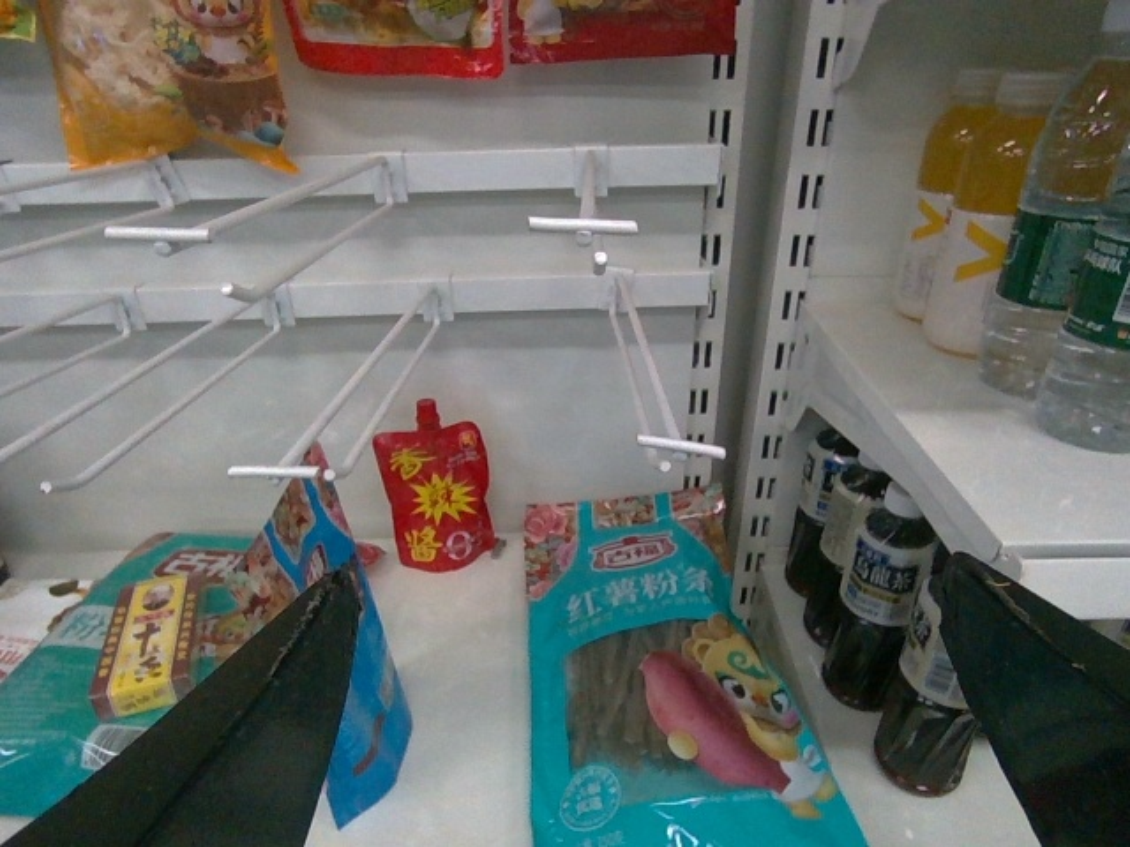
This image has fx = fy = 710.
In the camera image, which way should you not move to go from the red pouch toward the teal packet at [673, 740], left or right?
left
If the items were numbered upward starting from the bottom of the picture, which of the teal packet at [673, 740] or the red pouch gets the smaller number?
the teal packet
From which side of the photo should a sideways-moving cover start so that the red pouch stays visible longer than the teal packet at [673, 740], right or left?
right
